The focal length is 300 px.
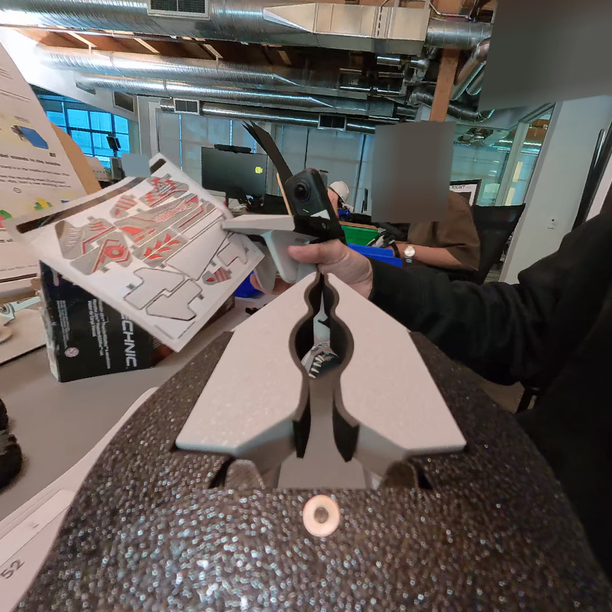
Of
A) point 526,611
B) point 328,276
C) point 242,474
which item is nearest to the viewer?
point 526,611

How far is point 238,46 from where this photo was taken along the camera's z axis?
4.994 meters

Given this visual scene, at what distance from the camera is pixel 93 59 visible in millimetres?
5273

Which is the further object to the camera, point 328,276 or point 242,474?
point 328,276

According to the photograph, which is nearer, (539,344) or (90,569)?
(90,569)

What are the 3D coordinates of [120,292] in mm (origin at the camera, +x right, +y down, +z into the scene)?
(-106, -7, 183)

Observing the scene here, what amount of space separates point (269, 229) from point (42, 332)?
0.412 m

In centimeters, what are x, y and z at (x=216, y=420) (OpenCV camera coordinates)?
(-2.0, 2.6, 7.1)

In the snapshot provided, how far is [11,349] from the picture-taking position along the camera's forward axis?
0.410 meters

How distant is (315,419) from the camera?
0.333m

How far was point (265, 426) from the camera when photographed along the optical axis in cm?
6.9

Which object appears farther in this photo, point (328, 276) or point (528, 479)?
point (328, 276)

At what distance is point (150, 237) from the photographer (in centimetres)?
20.6

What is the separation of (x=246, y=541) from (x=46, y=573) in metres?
0.033

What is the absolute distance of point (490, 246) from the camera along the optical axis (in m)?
1.350

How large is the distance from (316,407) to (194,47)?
21.947ft

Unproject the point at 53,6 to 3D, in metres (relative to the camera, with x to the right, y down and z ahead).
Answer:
(-2.781, -3.322, 3.592)

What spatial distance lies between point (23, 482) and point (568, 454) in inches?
17.30

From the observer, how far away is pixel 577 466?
9.16 inches

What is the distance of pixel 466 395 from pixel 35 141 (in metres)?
0.586

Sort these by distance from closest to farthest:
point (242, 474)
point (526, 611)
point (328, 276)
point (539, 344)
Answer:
point (526, 611) < point (242, 474) < point (328, 276) < point (539, 344)

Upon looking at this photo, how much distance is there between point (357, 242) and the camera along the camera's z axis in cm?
180.0

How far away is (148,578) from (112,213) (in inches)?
8.28
